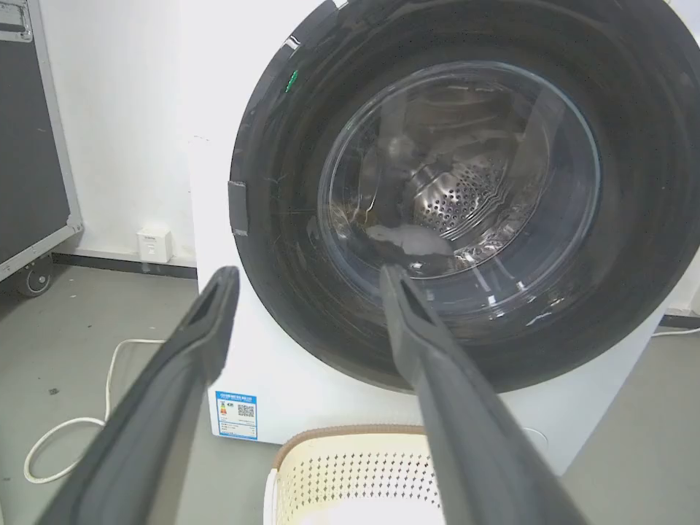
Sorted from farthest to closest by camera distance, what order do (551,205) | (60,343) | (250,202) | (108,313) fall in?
(108,313) > (60,343) > (551,205) > (250,202)

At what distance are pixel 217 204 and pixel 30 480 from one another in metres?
0.579

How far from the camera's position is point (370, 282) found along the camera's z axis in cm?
48.7

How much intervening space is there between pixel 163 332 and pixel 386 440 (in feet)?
2.128

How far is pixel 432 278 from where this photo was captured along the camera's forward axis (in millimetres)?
498

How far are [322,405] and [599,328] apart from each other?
0.387 m

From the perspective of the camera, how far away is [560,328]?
0.443 metres

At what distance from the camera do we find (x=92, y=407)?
671 millimetres

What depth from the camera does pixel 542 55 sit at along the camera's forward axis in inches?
13.08

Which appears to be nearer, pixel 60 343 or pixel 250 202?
pixel 250 202

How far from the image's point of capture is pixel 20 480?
1.742ft

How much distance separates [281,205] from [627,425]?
0.879 meters

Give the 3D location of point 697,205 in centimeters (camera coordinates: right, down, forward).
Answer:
(34.0, -5.6, 36.7)

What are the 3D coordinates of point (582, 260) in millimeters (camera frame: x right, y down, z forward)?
(261, -2, 426)

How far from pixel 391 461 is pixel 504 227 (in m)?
0.387

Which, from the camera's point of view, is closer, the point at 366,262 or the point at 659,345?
the point at 366,262

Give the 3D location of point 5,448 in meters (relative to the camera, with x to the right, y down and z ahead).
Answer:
(-0.617, 0.336, 0.572)

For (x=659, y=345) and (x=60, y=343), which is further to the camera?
(x=659, y=345)

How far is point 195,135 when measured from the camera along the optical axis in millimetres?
382

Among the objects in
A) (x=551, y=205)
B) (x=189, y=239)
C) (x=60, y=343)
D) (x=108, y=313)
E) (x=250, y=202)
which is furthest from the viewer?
(x=189, y=239)

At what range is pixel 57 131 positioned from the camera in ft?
2.977

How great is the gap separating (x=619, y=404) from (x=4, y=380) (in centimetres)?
136.3

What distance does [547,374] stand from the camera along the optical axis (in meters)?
0.469
